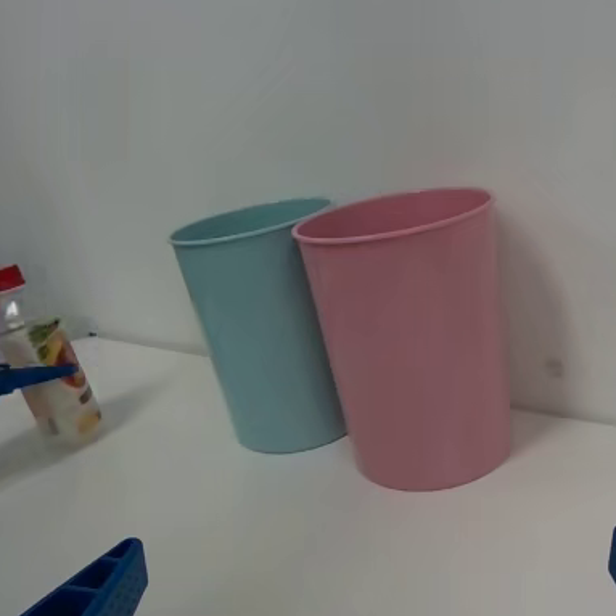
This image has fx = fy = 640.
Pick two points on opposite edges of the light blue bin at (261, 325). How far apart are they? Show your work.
Physical span ≈ 27.1 cm
Opposite edges: (248, 208), (292, 452)
Span in pixels = sqrt((292 - 248)^2 + (452 - 208)^2) = 248 px
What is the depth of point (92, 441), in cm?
74.0
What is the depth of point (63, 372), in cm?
70.6
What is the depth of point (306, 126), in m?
0.634
